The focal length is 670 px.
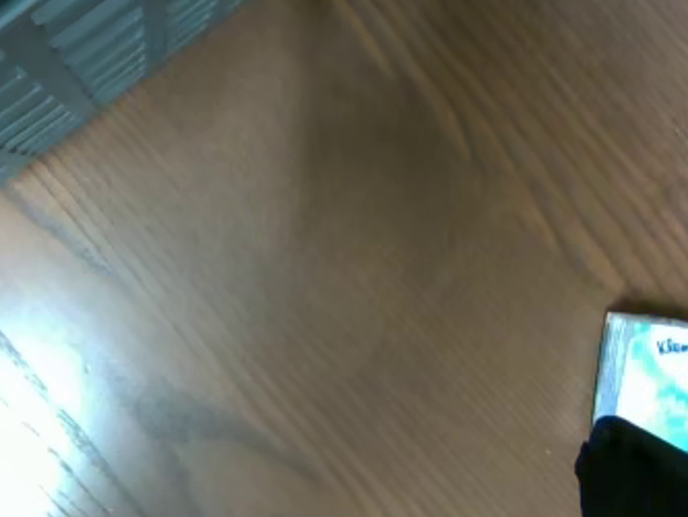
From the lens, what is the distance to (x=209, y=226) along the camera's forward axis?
34.6cm

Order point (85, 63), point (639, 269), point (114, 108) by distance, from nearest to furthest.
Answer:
point (85, 63) → point (114, 108) → point (639, 269)

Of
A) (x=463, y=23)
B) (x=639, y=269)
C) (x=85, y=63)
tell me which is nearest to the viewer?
(x=85, y=63)

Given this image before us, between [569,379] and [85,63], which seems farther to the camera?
[569,379]

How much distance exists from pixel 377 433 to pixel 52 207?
20.9 cm

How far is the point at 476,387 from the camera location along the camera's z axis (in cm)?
38.4

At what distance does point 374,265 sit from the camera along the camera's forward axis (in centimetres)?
36.8

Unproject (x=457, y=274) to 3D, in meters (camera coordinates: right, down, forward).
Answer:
(0.060, 0.008, 0.379)

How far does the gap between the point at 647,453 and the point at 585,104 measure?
0.340 m

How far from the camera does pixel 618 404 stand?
0.377 meters

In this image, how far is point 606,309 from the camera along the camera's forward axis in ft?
1.312

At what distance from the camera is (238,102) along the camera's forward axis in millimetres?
347

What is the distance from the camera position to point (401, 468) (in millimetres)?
376

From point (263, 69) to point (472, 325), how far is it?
179 millimetres

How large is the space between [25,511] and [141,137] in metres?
0.202

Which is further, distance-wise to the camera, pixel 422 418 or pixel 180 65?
pixel 422 418

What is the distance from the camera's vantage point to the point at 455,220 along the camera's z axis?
378 mm

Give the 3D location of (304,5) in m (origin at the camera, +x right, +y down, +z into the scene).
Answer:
(-0.022, -0.136, 0.353)

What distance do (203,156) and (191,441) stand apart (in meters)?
0.150

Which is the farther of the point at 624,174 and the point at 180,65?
the point at 624,174

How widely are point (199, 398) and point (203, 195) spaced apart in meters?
0.106

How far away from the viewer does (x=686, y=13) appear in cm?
40.5

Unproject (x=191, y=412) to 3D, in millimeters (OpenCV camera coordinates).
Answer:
(-81, 80, 349)
